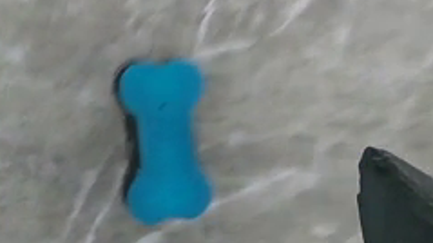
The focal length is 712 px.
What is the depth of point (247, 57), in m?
0.343
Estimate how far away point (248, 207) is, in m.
0.350
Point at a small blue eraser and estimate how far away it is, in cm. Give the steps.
Pixel: (162, 140)
Opposite edges: (156, 60), (169, 220)
Apparent span = sqrt((169 - 156)^2 + (220 - 60)^2) = 161 px
Actual span: about 7.2 cm
Depth = focal length * actual span / apparent span = 712 * 7.2 / 161 = 31.8 cm
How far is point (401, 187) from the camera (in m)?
0.127
